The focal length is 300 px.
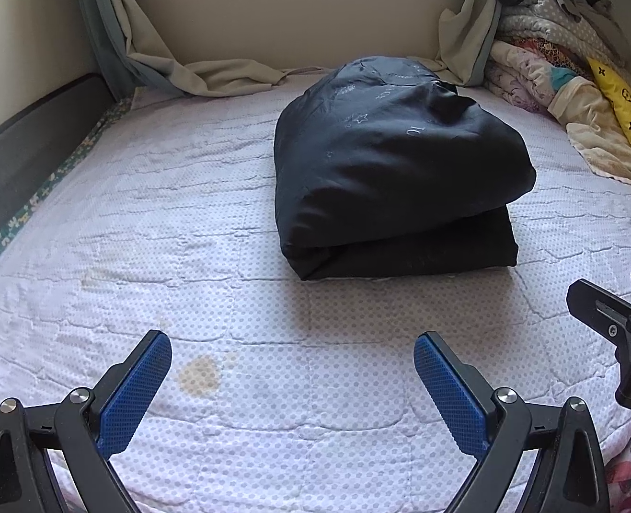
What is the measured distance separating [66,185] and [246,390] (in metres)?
0.69

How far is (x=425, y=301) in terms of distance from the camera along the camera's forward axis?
0.840 ft

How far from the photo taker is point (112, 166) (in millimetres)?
540

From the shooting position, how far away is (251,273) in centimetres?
29.6

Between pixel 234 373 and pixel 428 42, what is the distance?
3.835 ft

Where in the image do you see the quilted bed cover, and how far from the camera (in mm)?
(108,236), 356 mm

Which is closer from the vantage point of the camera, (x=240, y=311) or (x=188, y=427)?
(x=188, y=427)

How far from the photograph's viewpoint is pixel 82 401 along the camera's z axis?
5.7 cm

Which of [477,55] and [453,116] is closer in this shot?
[453,116]

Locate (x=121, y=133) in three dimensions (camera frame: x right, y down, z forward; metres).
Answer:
(-0.577, -0.373, 0.687)

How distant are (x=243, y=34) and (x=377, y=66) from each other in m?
0.75

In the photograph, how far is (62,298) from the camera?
0.27 metres

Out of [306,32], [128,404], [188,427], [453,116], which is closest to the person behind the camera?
[128,404]

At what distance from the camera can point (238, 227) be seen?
34.9 centimetres

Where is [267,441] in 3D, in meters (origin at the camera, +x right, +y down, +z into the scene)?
(-0.032, 0.134, 0.180)

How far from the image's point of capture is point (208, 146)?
0.54 metres

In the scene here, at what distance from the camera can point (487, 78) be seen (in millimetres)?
733

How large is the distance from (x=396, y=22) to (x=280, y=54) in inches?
17.38
